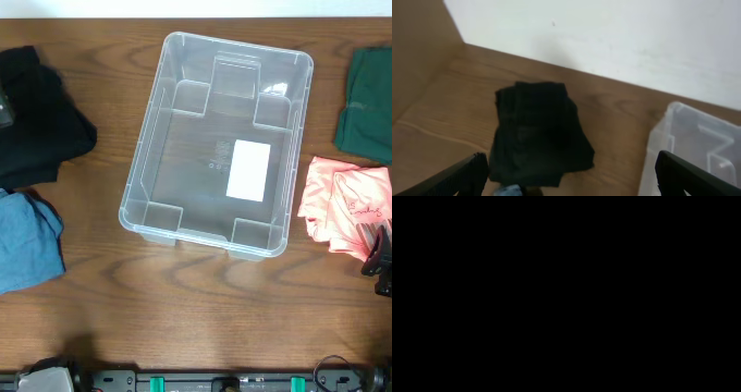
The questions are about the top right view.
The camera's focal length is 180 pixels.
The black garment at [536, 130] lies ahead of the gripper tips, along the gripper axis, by 29.6 cm.
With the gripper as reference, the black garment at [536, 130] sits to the left.
